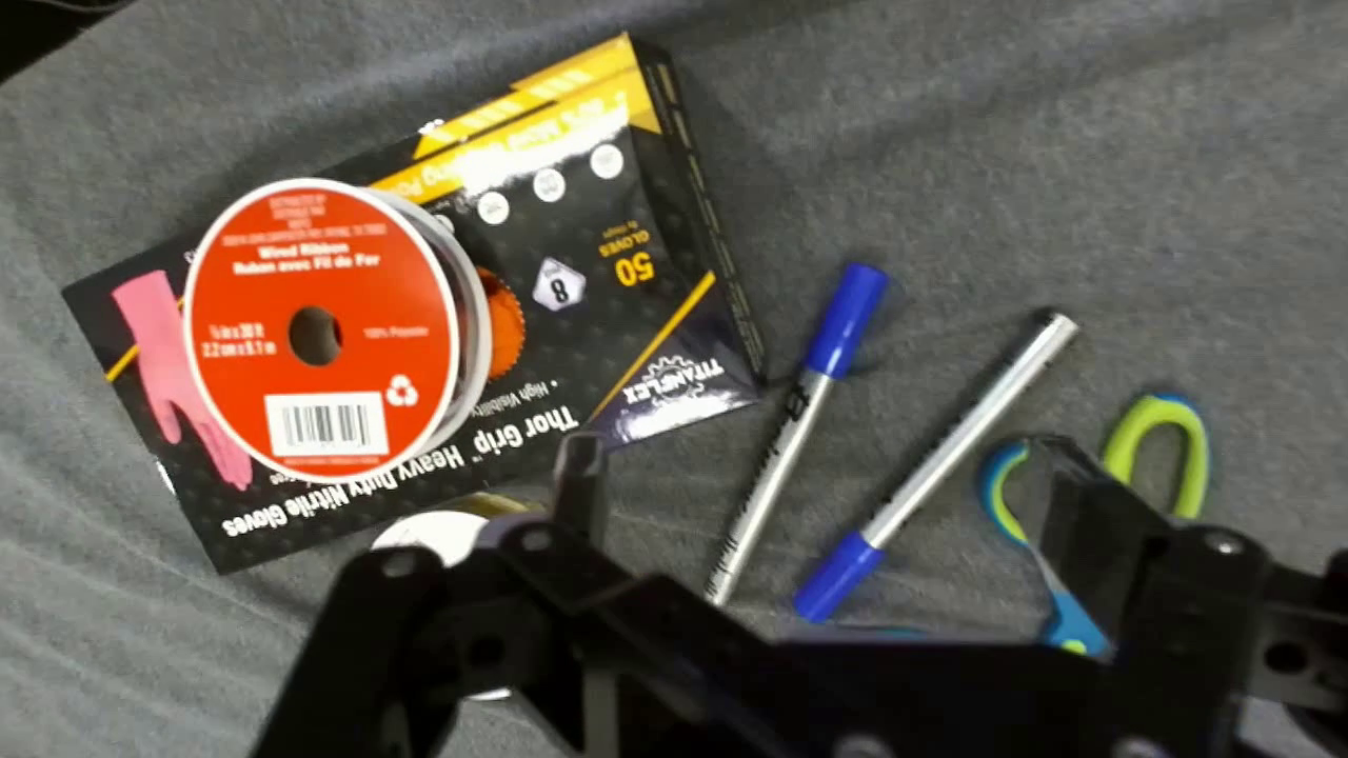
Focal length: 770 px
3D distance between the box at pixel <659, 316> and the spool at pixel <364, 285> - 97 mm
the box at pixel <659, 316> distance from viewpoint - 272 mm
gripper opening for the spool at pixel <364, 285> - 101 mm
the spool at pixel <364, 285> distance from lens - 247 mm
